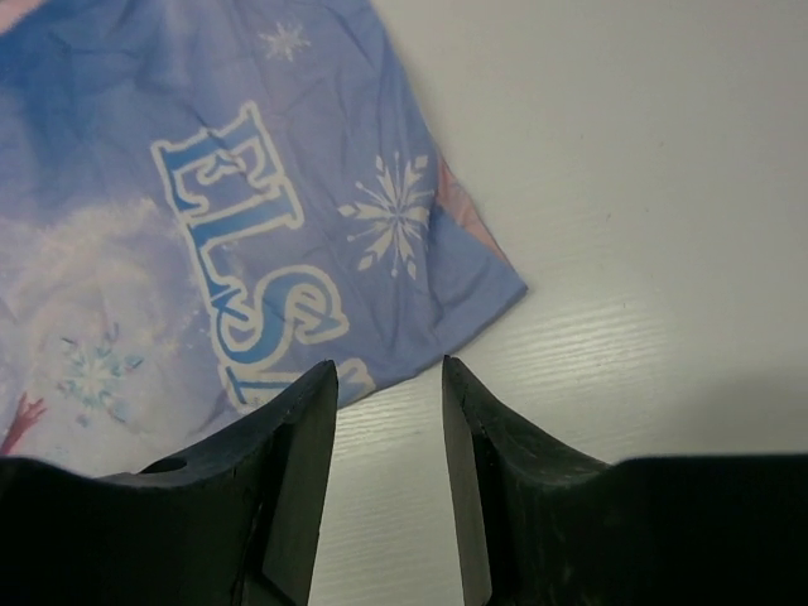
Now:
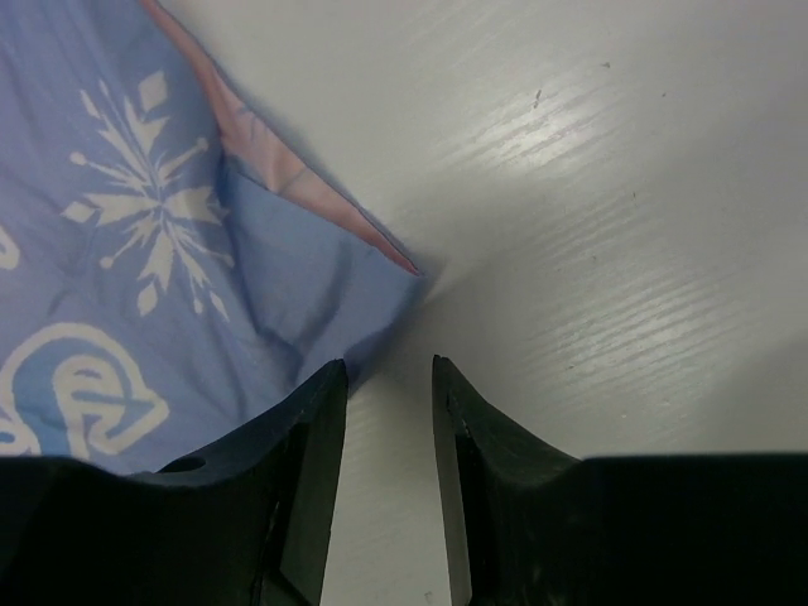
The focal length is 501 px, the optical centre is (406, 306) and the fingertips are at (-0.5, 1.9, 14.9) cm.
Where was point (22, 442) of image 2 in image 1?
[252, 322]
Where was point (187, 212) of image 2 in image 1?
[418, 217]
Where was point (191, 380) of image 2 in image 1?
[372, 313]
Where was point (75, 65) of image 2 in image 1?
[382, 144]
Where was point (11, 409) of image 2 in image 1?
[259, 300]
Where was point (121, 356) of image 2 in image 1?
[333, 292]
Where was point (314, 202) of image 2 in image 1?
[478, 237]
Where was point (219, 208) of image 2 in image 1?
[428, 225]
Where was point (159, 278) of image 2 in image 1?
[377, 253]
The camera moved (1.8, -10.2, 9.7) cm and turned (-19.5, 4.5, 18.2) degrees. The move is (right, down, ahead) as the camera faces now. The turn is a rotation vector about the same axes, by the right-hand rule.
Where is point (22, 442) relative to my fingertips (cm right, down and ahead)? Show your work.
Same point in image 1: (252, 322)
Lens distortion: small
With the camera's turn undone = (252, 322) rotated by (19.5, -4.5, -18.2) degrees = (188, 206)
Disparity in y = 206 - 442 = -236 px
Pixels from centre = 206 - 306 = -100 px
Depth = (focal length * move down - pixels from centre * move ahead) / disparity = (501 * (-10.2) - (-100) * 9.7) / (-236) = (-5110.2 - (-970)) / (-236) = -4140.2 / (-236) = 17.5 cm
Right of the camera ≈ -13.6 cm
Down from the camera ≈ 4.8 cm
Offset = (right, down, depth) - fingertips = (-13.6, 4.8, 17.5) - (-0.5, 1.9, 14.9) = (-13.1, 2.9, 2.6) cm
Is that point where the fingertips would close? no
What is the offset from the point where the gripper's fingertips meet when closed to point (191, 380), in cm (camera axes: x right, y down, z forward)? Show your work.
Same point in image 1: (372, 313)
Lens distortion: small
With the camera's turn undone = (372, 313) rotated by (19.5, -4.5, -18.2) degrees = (306, 157)
Disparity in y = 157 - 380 = -223 px
Pixels from centre = 157 - 306 = -149 px
Depth = (focal length * move down - pixels from centre * move ahead) / disparity = (501 * (-10.2) - (-149) * 9.7) / (-223) = (-5110.2 - (-1445.3)) / (-223) = -3664.9 / (-223) = 16.4 cm
Right of the camera = (x - centre x) * depth / focal length = (191 - 406) * 16.4 / 501 = -7.0 cm
Down from the camera = (y - centre y) * depth / focal length = (380 - 306) * 16.4 / 501 = 2.4 cm
Offset = (right, down, depth) - fingertips = (-7.0, 2.4, 16.4) - (-0.5, 1.9, 14.9) = (-6.5, 0.5, 1.5) cm
Is that point where the fingertips would close? no
